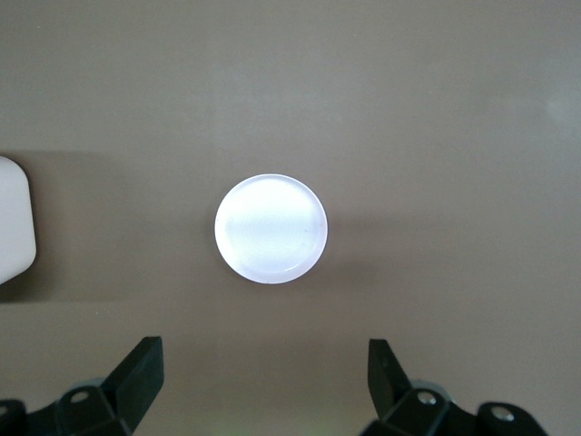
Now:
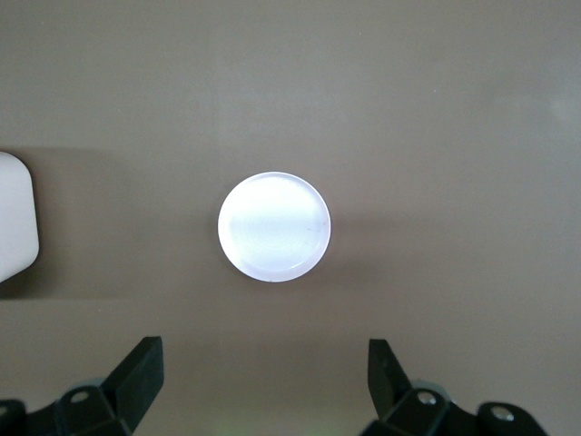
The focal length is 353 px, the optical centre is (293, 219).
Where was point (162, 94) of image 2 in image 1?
[159, 97]
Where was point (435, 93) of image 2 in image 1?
[430, 94]
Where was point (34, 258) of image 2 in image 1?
[32, 261]
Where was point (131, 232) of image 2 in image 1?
[128, 234]
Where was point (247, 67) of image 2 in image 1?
[242, 70]
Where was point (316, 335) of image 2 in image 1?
[314, 337]
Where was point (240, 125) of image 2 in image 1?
[236, 128]
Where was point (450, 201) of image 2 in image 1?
[447, 201]
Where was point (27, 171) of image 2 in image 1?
[24, 174]
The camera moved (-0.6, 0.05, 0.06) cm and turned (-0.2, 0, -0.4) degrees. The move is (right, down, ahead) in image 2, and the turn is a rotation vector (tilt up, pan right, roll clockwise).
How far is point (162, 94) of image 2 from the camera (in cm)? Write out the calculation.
Same point in image 1: (159, 97)
Lens distortion: small
With the camera's turn undone = (159, 97) rotated by (0.2, 0, 0.4) degrees = (160, 95)
Shift in x = 160 − 162 = -2 px, too small to triangulate
Depth by eye ≈ 55.4 cm
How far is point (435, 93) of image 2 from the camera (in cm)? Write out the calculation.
Same point in image 1: (430, 94)
Lens distortion: small
With the camera's turn undone = (430, 94) rotated by (0.2, 0, 0.4) degrees = (431, 94)
Shift in x = 431 − 435 = -4 px, too small to triangulate
Depth by eye ≈ 56.3 cm
